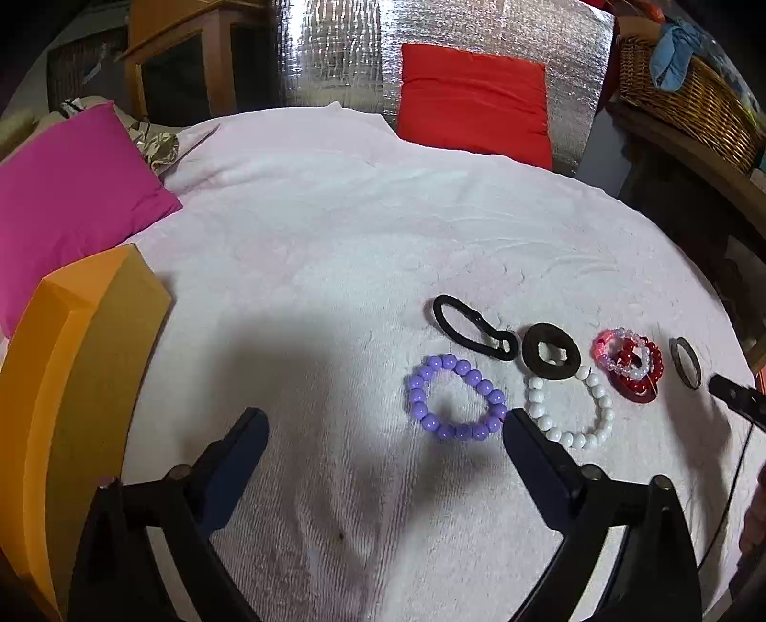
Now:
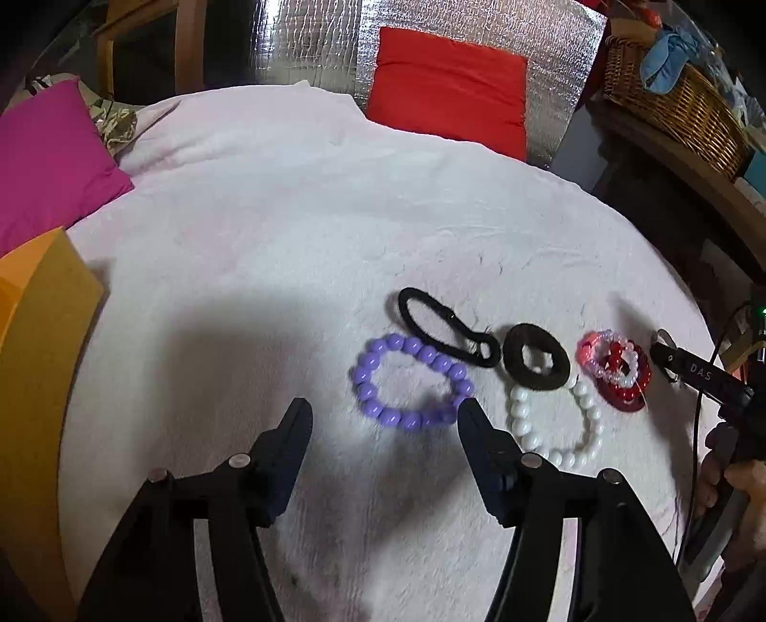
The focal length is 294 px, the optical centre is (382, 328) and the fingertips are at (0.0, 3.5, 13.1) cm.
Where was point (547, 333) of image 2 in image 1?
[562, 331]
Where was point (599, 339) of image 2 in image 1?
[612, 337]
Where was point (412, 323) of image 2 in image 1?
[446, 324]
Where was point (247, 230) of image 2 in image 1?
[298, 248]
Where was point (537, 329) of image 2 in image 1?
[553, 328]
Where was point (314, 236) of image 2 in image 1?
[358, 252]
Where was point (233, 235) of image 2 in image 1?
[286, 252]
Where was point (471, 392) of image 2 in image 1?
[496, 385]
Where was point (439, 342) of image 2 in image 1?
[468, 340]
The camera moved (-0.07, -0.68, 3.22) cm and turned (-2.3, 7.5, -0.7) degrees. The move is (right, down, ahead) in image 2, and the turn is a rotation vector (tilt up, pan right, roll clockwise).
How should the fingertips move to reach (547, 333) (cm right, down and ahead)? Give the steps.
In image 1: (562, 331)
Lens distortion: too large to triangulate
Depth ≈ 15.9 cm
Right of the camera ≈ 10.1 cm
Down from the camera ≈ 0.3 cm
Offset = (right, down, depth) − fingertips = (10.1, 0.3, 15.9) − (0.0, 3.5, 13.1) = (10.1, -3.2, 2.8) cm
Is that point where the fingertips would close? no
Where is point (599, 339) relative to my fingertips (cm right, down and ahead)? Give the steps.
In image 1: (612, 337)
Lens distortion: too large to triangulate
Depth ≈ 17.3 cm
Right of the camera ≈ 15.9 cm
Down from the camera ≈ 0.8 cm
Offset = (right, down, depth) − fingertips = (15.9, 0.8, 17.3) − (0.0, 3.5, 13.1) = (15.9, -2.7, 4.2) cm
Is that point where the fingertips would close? no
